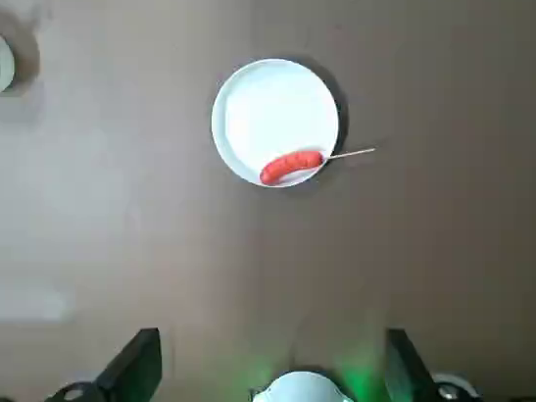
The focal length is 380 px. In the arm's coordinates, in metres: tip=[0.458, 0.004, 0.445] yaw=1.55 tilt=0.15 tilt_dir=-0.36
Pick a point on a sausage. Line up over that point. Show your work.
Sausage: pixel (305, 159)
Spot straight below the gripper: (305, 163)
Error right in the picture ≈ 0.000 m
Error up in the picture ≈ 0.006 m
Picture right, in the arm's axes = (cos(yaw), sin(yaw)) = (cos(1.55), sin(1.55)) = (0.021, 1.000)
Picture up, in the arm's axes = (-sin(yaw), cos(yaw)) = (-1.000, 0.021)
Move = error right × picture right + error up × picture up = 0.000 × (0.021, 1.000) + 0.006 × (-1.000, 0.021) = (-0.006, 0.000) m
Target = tip + move = (0.458, 0.004) + (-0.006, 0.000) = (0.452, 0.004) m
Distance to move = √((-0.006)² + 0.000²) = 0.006 m
Already lined up (within 0.02 m)? 0.006 < 0.02, so yes
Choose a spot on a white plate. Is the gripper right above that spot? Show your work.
White plate: pixel (273, 110)
Spot straight below the gripper: (305, 163)
Error right in the picture ≈ -0.048 m
Error up in the picture ≈ 0.075 m
Picture right, in the arm's axes = (cos(yaw), sin(yaw)) = (cos(1.55), sin(1.55)) = (0.021, 1.000)
Picture up, in the arm's axes = (-sin(yaw), cos(yaw)) = (-1.000, 0.021)
Move = error right × picture right + error up × picture up = -0.048 × (0.021, 1.000) + 0.075 × (-1.000, 0.021) = (-0.076, -0.046) m
Target = tip + move = (0.458, 0.004) + (-0.076, -0.046) = (0.382, -0.042) m
Distance to move = √((-0.076)² + (-0.046)²) = 0.089 m
Lined up (within 0.02 m)? 0.089 ≥ 0.02, so no
